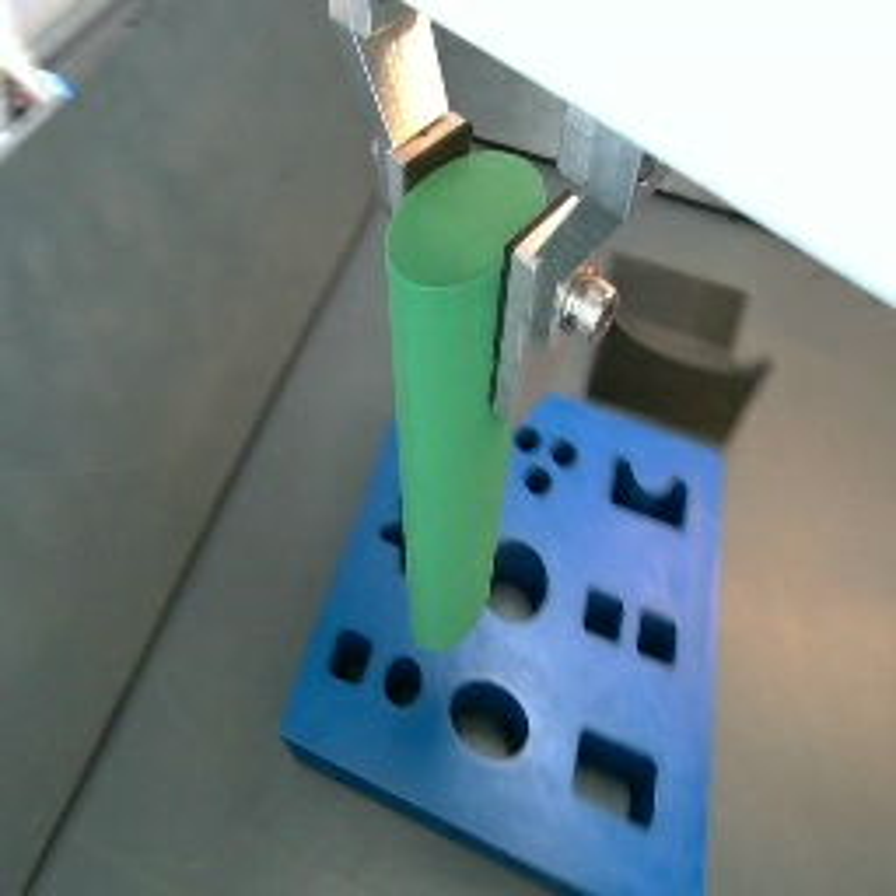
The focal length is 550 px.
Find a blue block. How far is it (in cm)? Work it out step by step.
Pixel: (586, 715)
Edges: (313, 635), (711, 653)
Size in the image = √((711 - 313)² + (653 - 635)²) = 398 px
Real size ≈ 23.5 cm
Distance = focal length × real size / size in the image = 550 × 23.5 / 398 = 32.5 cm
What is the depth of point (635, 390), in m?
0.444
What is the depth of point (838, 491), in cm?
42.6
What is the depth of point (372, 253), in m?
0.543
